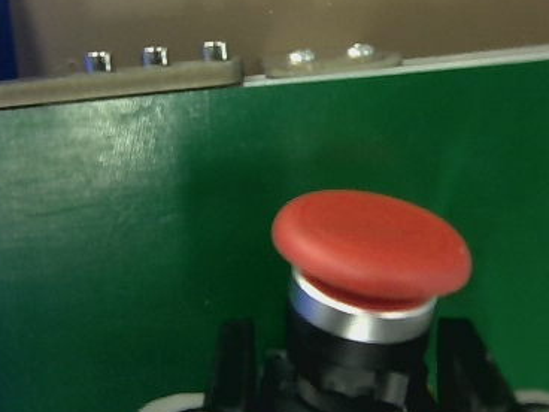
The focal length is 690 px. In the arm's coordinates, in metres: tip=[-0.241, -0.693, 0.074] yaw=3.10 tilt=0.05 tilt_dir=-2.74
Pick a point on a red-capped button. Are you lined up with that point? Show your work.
Red-capped button: at (373, 251)
Where the gripper would land: (344, 361)
Offset right in the picture ≈ 0.004 m
Offset up in the picture ≈ 0.031 m
Picture right, in the arm's axes = (cos(yaw), sin(yaw)) = (cos(3.10), sin(3.10)) = (-0.999, 0.042)
Picture up, in the arm's axes = (-sin(yaw), cos(yaw)) = (-0.042, -0.999)
Move = offset right * picture right + offset up * picture up = 0.004 * (-0.999, 0.042) + 0.031 * (-0.042, -0.999) = (-0.005, -0.031) m
New position = tip + move = (-0.241, -0.693) + (-0.005, -0.031) = (-0.246, -0.724) m
Distance to move = sqrt((-0.005)^2 + (-0.031)^2) = 0.031 m
Lined up (within 0.02 m)? 0.031 >= 0.02, so no
